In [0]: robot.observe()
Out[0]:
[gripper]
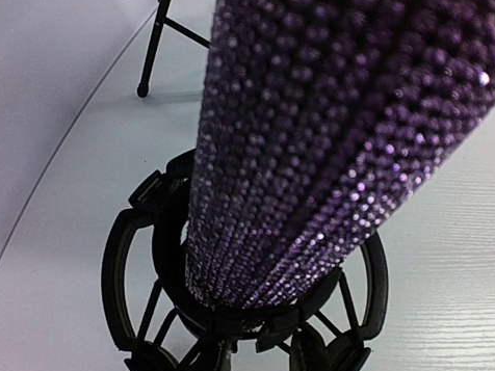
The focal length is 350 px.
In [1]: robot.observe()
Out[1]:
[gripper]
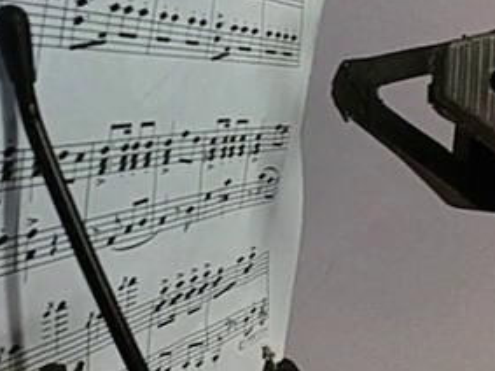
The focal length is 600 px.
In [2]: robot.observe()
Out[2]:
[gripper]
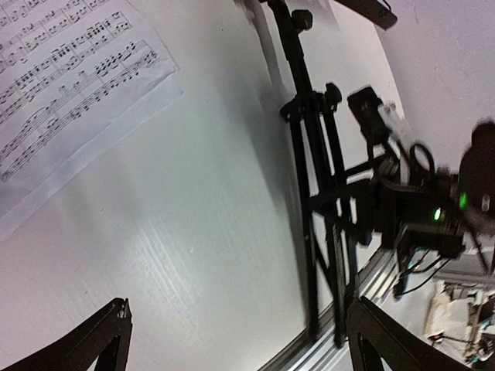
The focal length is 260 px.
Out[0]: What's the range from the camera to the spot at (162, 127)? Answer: 49.4 cm.
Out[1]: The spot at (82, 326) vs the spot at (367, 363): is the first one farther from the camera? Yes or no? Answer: No.
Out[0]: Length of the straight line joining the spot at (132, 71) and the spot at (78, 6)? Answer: 18.1 cm.
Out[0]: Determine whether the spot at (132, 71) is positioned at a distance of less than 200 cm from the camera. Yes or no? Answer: Yes.
